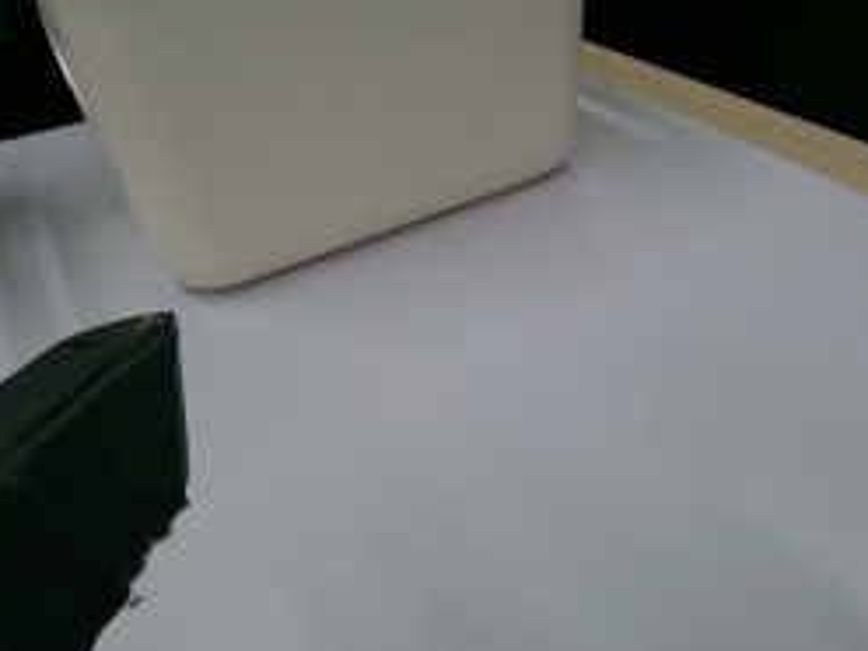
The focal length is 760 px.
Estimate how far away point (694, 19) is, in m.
1.325
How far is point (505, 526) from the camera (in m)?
0.254
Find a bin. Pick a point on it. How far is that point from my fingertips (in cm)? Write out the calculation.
Where the fingertips would meet: pixel (538, 324), depth ~ 11.2 cm
Bin: pixel (316, 71), depth ~ 32.9 cm
Ahead = object depth - fingertip depth = 32.9 - 11.2 = 21.7 cm
Right of the fingertips ~ -7.8 cm
Down from the fingertips ~ -9.6 cm
Total distance = sqrt(ahead**2 + right**2 + down**2) = sqrt(21.7**2 + (-7.8)**2 + (-9.6)**2) = 25.0 cm
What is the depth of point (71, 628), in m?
0.066
